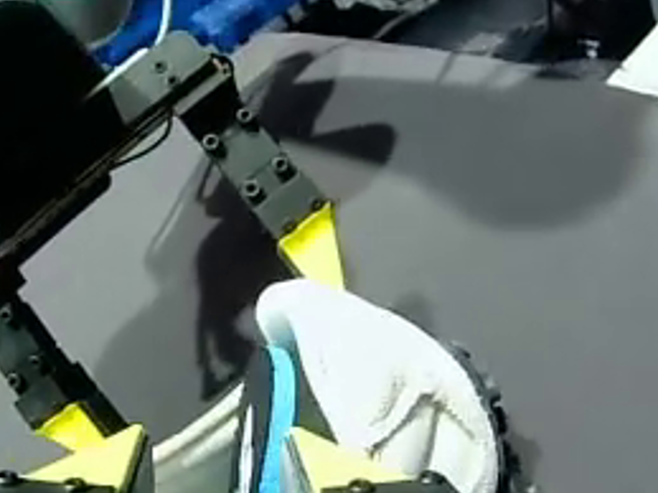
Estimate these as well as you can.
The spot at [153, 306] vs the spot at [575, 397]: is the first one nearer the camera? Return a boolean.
false

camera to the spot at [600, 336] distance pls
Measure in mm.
~210 millimeters

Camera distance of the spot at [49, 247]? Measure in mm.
~641 millimeters

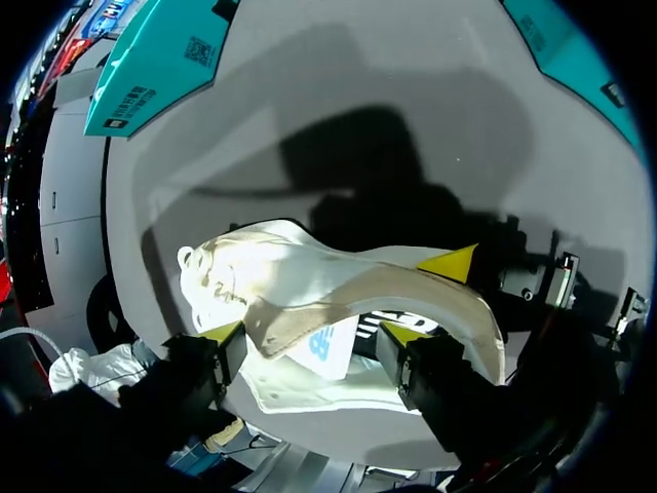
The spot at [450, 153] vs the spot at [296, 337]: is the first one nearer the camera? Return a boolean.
false

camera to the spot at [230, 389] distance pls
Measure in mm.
~309 millimeters

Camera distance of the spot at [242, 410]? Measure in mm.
~316 millimeters

